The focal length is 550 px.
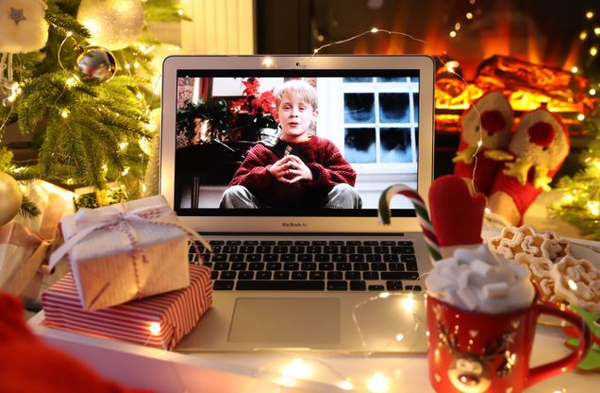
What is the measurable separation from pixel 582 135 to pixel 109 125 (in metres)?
1.58

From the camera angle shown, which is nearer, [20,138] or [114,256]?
[114,256]

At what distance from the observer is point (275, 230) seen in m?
0.86

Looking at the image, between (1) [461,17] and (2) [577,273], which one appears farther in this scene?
(1) [461,17]

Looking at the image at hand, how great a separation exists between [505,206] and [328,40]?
79 centimetres

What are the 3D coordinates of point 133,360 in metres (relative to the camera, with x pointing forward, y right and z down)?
(0.46, -0.14, 0.14)

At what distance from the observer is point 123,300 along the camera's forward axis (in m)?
0.54

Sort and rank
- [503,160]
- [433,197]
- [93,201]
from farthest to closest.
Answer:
[503,160], [93,201], [433,197]

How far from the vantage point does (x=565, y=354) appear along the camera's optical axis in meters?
0.55

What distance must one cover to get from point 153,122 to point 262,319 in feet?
2.32

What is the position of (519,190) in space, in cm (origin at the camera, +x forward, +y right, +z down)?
(163, 65, -2)

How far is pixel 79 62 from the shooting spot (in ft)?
3.19

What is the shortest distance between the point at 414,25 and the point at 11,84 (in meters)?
1.34

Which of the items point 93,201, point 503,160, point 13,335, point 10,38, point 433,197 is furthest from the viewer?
point 503,160

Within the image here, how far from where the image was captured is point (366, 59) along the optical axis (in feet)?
2.83

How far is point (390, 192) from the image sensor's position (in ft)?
1.66

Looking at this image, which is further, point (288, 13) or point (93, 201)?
point (288, 13)

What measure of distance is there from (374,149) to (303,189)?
127mm

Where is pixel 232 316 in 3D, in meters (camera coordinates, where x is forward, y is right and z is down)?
(0.63, -0.08, 0.14)

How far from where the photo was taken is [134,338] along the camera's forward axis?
0.55 meters

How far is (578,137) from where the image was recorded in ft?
6.26

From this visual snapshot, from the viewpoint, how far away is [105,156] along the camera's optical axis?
1.02 metres

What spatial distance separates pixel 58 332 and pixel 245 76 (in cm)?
51
